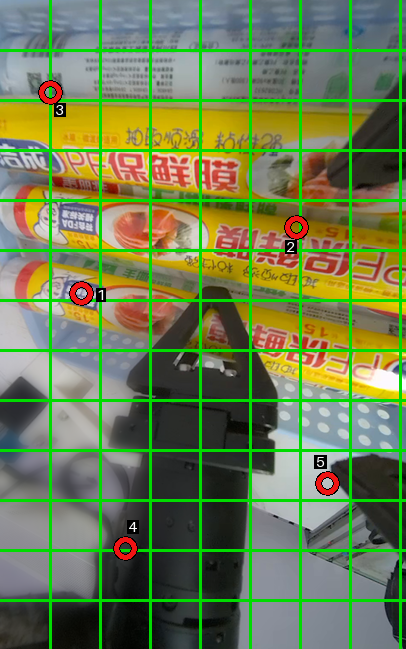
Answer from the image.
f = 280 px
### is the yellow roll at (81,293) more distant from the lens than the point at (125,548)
Yes.

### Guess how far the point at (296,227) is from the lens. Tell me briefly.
Approximately 0.152 meters.

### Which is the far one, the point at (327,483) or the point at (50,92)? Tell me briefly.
That's the point at (327,483).

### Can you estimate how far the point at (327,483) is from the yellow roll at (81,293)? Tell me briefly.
My estimate is 0.424 meters.

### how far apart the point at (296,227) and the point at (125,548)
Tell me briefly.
About 0.176 meters apart.

